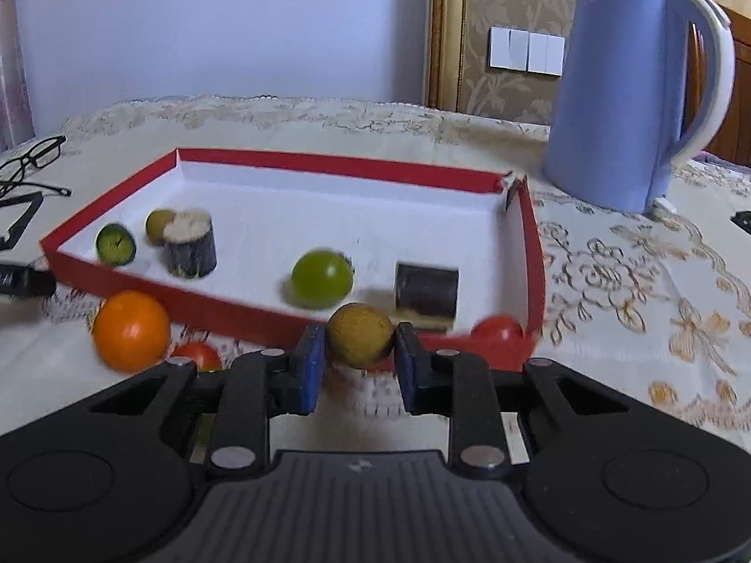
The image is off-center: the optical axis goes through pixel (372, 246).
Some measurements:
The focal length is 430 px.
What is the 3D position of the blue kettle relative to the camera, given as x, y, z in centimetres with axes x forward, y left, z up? [33.5, -24.0, 8.7]
